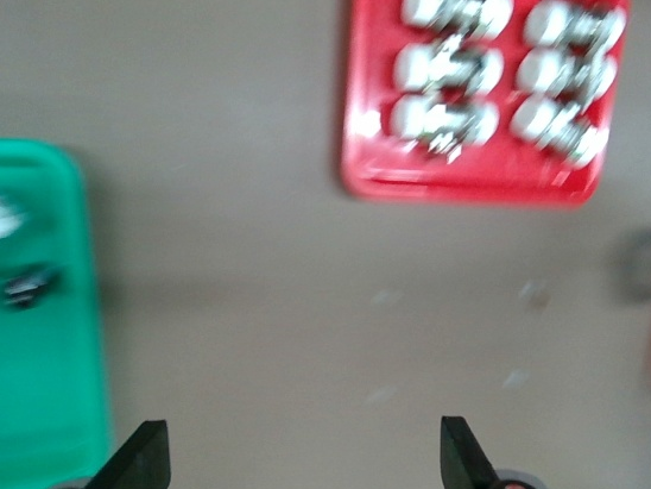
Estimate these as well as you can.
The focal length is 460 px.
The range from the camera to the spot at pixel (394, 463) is 0.602 meters.
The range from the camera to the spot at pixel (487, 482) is 0.111 meters.
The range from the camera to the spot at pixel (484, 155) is 0.540 meters.
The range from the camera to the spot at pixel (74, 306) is 0.432 meters.
